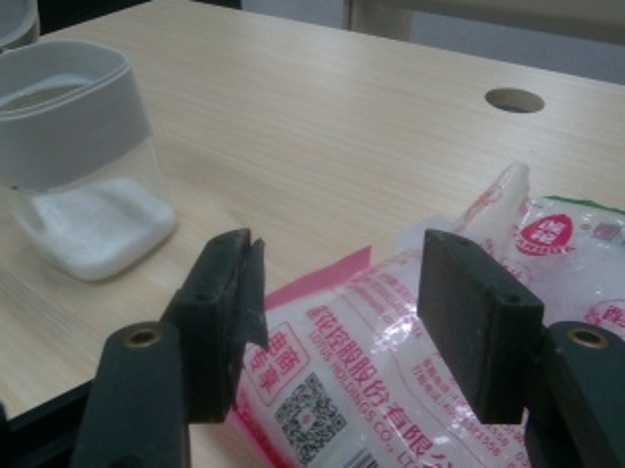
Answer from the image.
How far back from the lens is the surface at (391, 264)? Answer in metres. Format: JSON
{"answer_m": 0.176}

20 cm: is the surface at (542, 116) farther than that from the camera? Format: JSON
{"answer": true}

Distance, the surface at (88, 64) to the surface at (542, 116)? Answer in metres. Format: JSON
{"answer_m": 0.346}

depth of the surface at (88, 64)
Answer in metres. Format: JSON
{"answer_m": 0.218}

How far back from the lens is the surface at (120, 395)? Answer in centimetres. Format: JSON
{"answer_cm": 5.4}

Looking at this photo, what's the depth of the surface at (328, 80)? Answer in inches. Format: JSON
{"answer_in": 16.8}

